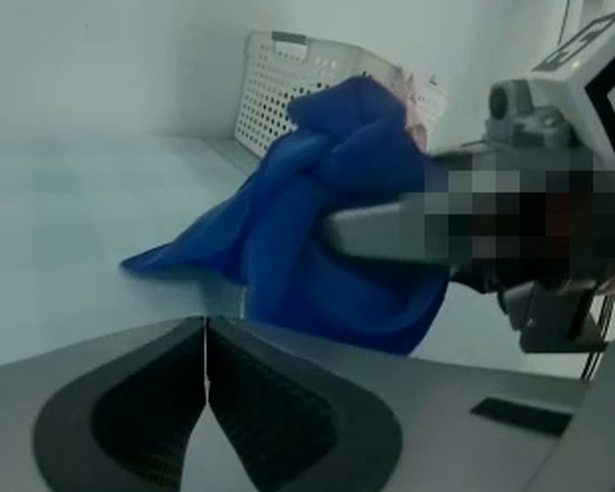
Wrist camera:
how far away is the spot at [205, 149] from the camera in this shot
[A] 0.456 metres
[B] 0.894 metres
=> [A]
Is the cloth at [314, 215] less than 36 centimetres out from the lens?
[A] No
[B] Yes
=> [B]
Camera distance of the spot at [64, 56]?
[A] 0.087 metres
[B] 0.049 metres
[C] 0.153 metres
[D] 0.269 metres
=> [D]
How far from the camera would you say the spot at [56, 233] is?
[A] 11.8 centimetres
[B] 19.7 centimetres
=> [B]
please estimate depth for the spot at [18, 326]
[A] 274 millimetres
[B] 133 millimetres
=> [B]
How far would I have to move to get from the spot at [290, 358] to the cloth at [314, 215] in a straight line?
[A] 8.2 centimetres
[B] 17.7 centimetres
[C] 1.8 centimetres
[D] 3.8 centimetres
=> [A]
